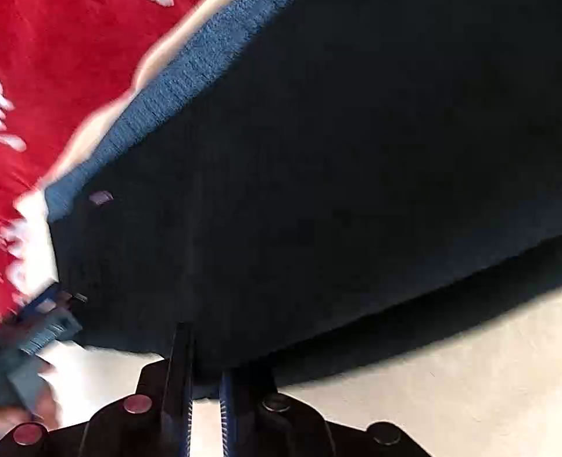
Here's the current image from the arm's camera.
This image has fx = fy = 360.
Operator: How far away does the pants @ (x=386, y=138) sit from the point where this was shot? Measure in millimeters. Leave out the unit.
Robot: 125
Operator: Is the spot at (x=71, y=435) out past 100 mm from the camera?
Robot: no
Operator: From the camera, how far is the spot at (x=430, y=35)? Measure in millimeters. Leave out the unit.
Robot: 113
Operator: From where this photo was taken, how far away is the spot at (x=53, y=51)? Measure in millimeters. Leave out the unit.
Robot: 249
